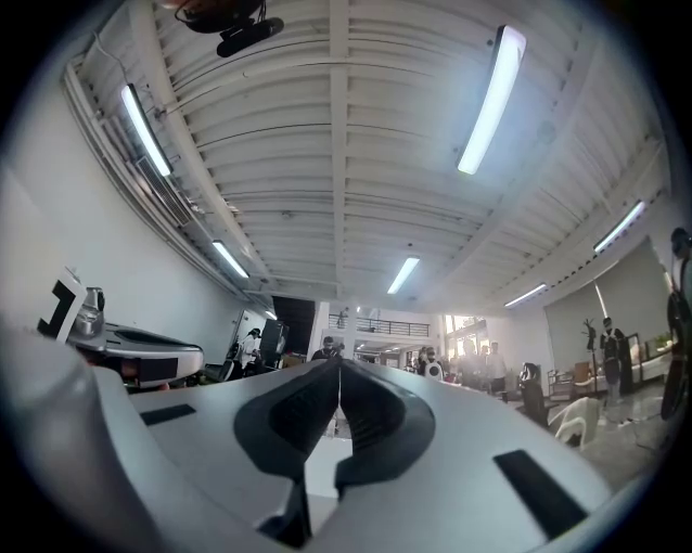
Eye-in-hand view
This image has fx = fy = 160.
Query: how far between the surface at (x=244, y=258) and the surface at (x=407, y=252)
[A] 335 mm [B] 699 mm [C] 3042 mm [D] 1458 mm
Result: C
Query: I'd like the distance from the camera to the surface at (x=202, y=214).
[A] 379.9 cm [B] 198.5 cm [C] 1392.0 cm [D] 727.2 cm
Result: B
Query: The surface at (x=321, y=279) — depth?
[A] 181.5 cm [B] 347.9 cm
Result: B
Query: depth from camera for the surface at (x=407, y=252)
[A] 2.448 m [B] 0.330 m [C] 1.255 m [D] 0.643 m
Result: A
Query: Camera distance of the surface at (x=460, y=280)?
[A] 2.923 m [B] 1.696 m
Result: A
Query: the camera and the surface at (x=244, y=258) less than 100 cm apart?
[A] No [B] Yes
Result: A
